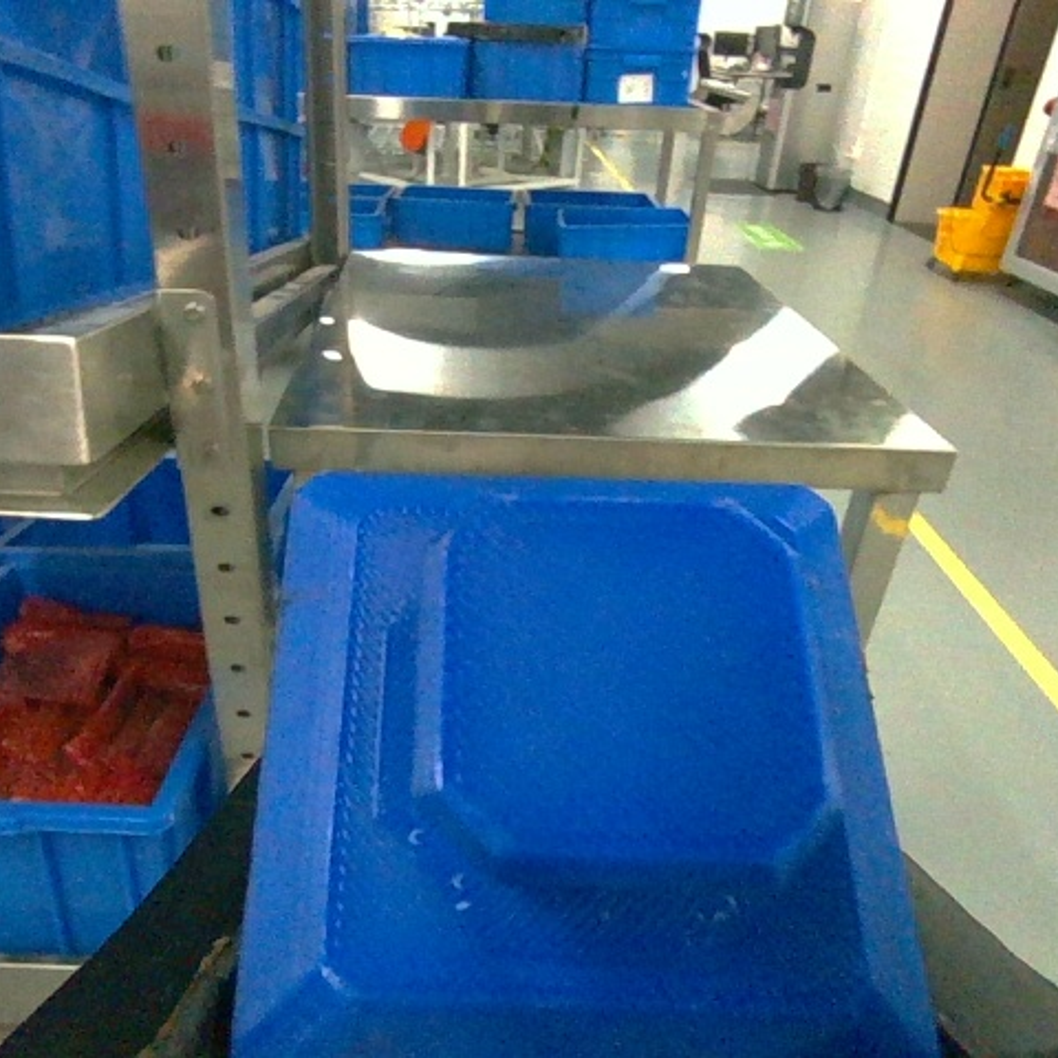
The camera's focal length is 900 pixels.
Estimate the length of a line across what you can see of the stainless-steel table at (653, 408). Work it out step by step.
Actual span ≈ 62.6 cm
Endpoints: (322, 313), (938, 491)
Span in the image = sqrt((938 - 322)^2 + (491 - 313)^2) = 641 px
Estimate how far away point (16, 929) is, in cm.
75.9
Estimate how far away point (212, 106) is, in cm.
51.1
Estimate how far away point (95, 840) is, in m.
0.717
